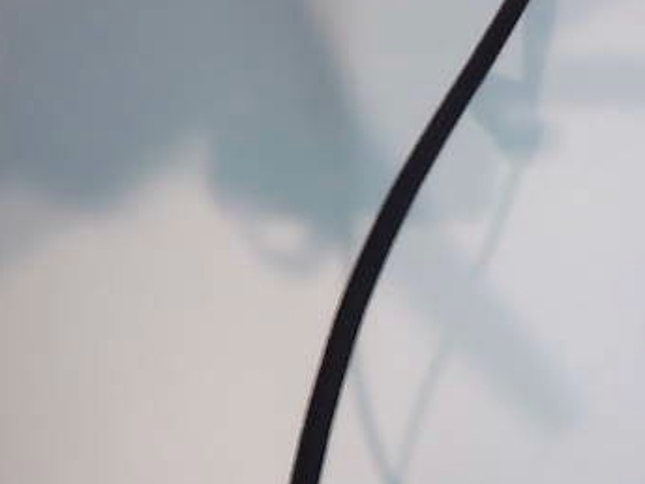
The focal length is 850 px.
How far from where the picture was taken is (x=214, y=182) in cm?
24.9

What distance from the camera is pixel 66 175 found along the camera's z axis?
0.247 m

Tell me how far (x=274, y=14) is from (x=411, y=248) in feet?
0.252

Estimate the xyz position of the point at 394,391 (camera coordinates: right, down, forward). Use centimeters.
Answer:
(2.2, 4.5, 25.4)

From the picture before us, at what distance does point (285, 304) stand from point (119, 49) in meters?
0.085

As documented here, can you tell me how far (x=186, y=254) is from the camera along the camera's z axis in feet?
0.819

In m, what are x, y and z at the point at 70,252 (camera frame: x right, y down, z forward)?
(-0.072, 0.003, 0.248)

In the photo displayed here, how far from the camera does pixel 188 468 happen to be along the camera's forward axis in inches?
9.97

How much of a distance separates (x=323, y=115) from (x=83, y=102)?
0.220 feet

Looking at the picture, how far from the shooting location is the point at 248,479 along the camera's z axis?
254 mm

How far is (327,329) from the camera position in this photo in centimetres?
25.2

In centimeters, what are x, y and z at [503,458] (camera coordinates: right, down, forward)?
(5.6, 6.7, 25.7)

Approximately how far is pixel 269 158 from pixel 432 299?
6.3cm

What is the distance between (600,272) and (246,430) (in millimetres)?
117

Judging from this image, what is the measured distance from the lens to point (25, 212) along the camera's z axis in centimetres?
24.7

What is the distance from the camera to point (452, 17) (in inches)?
9.79

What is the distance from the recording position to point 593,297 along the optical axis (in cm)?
25.5

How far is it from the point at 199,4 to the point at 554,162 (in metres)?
0.111
